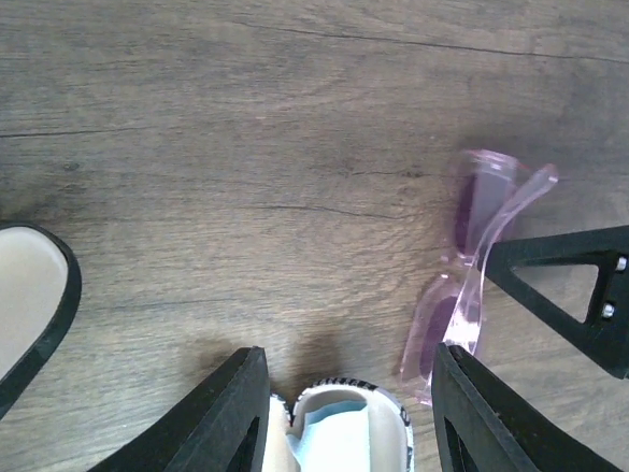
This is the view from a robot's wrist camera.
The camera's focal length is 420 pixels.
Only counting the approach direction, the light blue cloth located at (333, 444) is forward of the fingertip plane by 63mm.
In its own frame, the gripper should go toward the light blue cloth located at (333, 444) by 8mm left and 110mm down.
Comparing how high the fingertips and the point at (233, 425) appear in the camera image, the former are higher.
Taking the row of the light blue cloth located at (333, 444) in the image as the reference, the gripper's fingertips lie above it.
